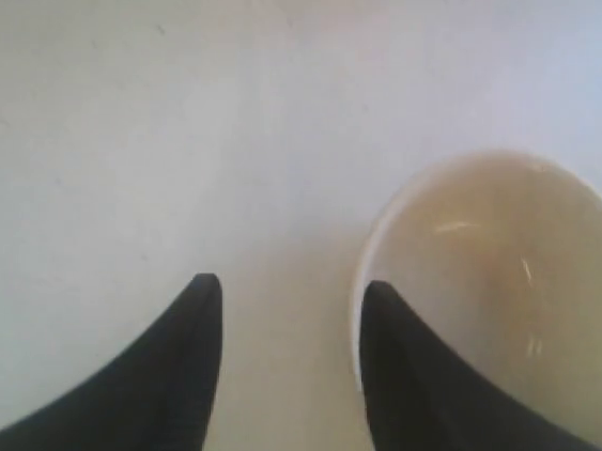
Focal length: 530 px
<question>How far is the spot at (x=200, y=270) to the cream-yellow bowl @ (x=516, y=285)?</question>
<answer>14.0 cm</answer>
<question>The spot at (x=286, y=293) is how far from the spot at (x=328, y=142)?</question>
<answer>7.4 cm</answer>
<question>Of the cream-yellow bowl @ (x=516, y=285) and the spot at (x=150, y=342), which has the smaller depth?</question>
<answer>the spot at (x=150, y=342)</answer>
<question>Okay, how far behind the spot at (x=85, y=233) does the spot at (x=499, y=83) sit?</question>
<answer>6.2 cm</answer>
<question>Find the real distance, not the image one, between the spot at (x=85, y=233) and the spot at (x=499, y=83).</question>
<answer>21.9 cm</answer>
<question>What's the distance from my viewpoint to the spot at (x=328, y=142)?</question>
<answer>25.0 cm</answer>
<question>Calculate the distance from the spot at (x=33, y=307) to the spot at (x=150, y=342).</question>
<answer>14.4 cm</answer>
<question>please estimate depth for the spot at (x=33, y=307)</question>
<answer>21.0 cm</answer>
